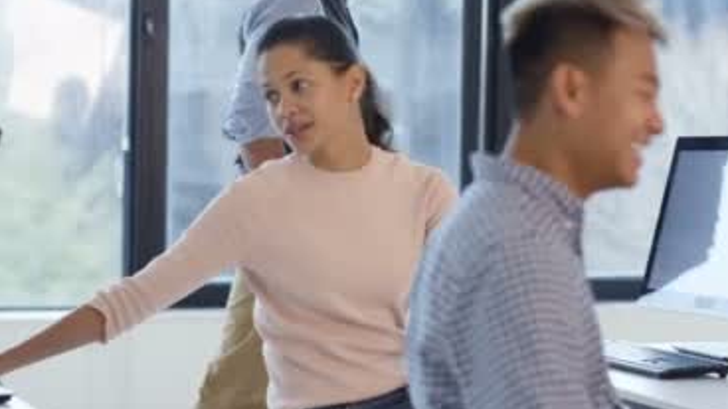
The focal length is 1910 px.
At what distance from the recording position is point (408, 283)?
3.09 m

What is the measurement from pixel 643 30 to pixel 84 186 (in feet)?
11.7

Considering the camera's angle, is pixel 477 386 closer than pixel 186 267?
Yes

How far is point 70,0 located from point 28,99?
0.31 metres

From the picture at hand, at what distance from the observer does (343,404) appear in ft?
9.82

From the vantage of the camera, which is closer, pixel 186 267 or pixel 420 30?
pixel 186 267

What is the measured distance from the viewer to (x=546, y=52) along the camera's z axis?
2058 millimetres

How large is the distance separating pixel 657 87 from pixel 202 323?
3455mm

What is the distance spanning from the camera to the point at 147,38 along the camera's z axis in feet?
17.9

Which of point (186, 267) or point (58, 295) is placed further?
point (58, 295)

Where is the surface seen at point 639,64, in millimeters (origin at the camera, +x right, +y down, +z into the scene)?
(299, -152, 2067)

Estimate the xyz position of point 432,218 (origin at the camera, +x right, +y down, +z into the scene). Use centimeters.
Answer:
(11, 2, 316)

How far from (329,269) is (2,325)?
2397 millimetres

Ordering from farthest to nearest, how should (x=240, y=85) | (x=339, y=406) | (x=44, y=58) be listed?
1. (x=44, y=58)
2. (x=240, y=85)
3. (x=339, y=406)

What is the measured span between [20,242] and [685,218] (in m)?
2.48

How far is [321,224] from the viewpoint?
3084 mm

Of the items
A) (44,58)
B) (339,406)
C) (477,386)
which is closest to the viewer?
(477,386)

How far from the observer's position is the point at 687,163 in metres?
3.54

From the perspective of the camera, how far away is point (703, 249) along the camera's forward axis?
3423 mm

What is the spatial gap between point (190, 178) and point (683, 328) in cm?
164

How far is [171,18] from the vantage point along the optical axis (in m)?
5.48

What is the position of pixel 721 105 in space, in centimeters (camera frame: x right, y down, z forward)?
(116, -32, 620)

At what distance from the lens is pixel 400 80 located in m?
5.84
